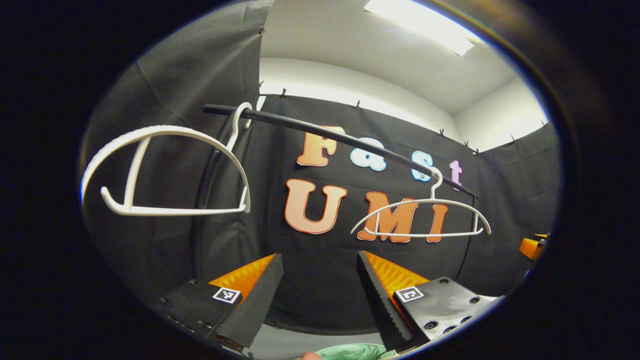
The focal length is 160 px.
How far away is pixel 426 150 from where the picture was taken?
101.5 cm

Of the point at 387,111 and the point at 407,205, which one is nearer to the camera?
the point at 407,205

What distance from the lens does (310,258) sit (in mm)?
902

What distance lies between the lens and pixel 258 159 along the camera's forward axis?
98.0 centimetres

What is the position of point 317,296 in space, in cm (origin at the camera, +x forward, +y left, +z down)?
(84.6, 1.6, 89.7)

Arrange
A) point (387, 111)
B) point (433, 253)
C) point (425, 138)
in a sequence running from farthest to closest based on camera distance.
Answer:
point (387, 111)
point (425, 138)
point (433, 253)

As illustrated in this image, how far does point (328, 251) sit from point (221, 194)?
73.1 centimetres

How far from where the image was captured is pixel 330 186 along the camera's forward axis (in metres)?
0.96

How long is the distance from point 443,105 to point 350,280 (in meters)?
2.92

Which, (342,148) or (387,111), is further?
(387,111)

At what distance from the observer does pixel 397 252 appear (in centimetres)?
88.4

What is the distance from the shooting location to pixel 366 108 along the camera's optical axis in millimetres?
1143

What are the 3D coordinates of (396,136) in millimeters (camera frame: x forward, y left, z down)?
(1046, -567, -383)

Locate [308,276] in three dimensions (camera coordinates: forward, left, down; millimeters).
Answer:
(882, 71, 698)

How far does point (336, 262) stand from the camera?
35.12 inches

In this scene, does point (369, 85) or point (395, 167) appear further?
point (369, 85)

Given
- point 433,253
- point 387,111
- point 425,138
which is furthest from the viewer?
point 387,111

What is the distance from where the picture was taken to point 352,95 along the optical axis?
1537mm

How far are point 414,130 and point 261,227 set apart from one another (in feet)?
4.60

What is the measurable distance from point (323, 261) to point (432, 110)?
8.471 ft

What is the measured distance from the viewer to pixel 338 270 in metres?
0.88

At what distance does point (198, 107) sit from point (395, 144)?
3.812 ft

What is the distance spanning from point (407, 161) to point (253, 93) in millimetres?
1063
